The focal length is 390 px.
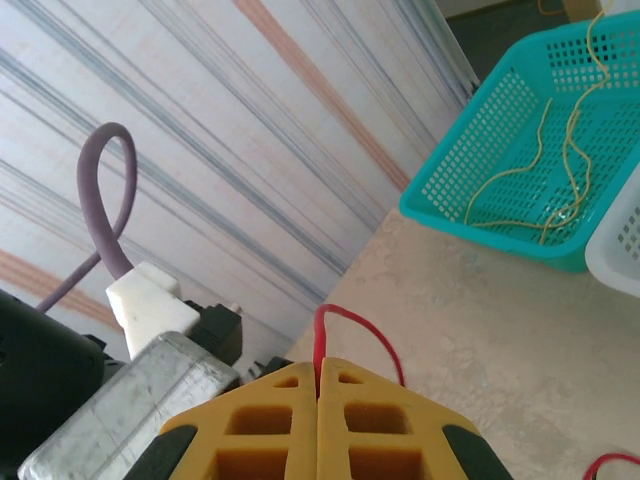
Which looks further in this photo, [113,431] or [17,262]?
[17,262]

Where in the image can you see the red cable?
(364, 323)

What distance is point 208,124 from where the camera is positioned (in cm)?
62.6

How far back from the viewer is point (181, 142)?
613 millimetres

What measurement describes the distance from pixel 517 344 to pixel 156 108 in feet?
1.917

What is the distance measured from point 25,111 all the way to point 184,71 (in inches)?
8.50

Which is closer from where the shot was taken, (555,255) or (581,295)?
(555,255)

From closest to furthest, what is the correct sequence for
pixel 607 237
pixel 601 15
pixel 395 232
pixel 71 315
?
pixel 607 237
pixel 601 15
pixel 71 315
pixel 395 232

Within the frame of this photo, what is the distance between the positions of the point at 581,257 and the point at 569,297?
55 millimetres

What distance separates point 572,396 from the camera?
39.1 cm

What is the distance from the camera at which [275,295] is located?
0.760 m

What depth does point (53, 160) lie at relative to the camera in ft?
1.770

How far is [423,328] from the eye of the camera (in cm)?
55.5

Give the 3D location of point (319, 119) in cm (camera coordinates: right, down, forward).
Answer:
(0.3, -21.5, 71.6)

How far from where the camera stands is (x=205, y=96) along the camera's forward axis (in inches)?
24.14

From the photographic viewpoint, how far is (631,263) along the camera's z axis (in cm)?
36.6

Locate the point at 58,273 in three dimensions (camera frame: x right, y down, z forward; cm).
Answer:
(-38.3, 5.3, 57.7)

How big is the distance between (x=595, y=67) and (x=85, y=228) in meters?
0.772
